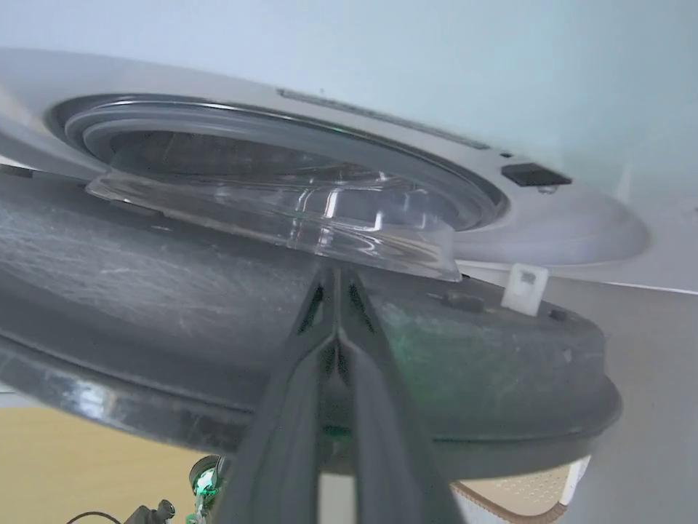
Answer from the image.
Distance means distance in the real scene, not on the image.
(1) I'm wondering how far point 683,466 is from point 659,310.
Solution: A string stretched from point 659,310 to point 683,466 would measure 19.7 cm.
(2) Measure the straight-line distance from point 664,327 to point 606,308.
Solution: The distance from point 664,327 to point 606,308 is 6.9 cm.
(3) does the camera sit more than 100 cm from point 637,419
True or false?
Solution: False.
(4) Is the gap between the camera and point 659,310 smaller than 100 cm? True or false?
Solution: True.
